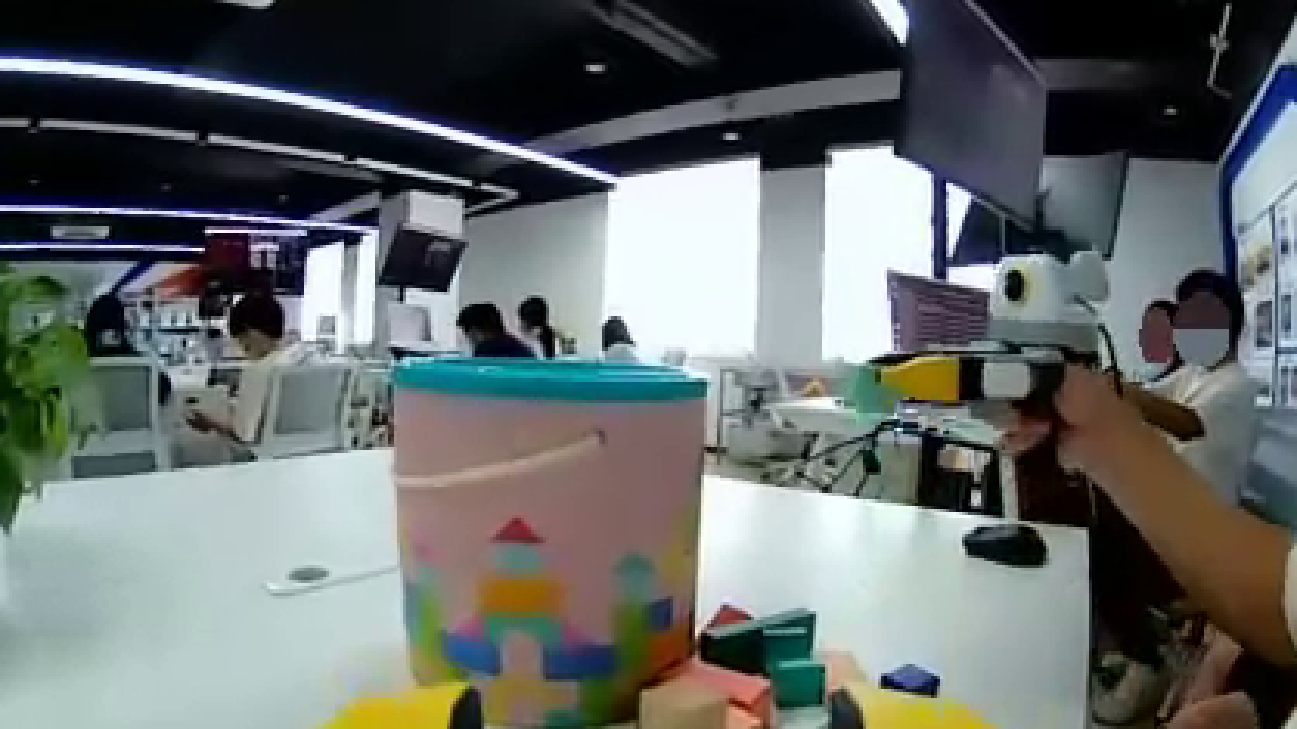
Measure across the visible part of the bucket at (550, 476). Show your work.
Actual span ≈ 17.1 cm
Opposite edges: (401, 544), (696, 544)
Span in the image = 696 - 401 = 295 px
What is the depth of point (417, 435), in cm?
34.4
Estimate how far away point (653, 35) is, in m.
3.531
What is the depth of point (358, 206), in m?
6.068
